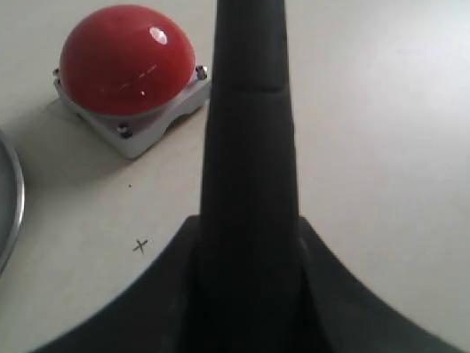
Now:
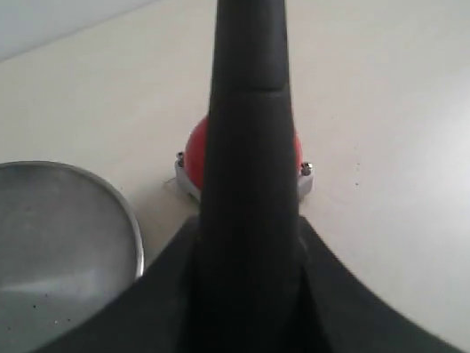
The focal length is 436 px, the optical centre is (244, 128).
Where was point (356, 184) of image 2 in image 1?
hidden
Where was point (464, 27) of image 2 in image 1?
out of view
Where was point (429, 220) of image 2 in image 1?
[330, 112]
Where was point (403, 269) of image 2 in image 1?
[305, 162]
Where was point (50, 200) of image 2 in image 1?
out of view
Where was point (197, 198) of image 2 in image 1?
[86, 118]
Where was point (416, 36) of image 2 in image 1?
out of view
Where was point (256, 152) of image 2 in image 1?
moved
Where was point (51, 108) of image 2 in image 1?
out of view
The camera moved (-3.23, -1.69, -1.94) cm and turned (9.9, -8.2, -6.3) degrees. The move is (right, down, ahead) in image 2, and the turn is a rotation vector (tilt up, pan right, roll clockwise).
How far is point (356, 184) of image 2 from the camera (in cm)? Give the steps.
Same point in image 1: hidden, so can't triangulate
Estimated depth ≈ 37.4 cm
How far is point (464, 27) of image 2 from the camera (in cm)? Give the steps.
Same point in image 1: out of view, so can't triangulate
Estimated depth ≈ 56.4 cm
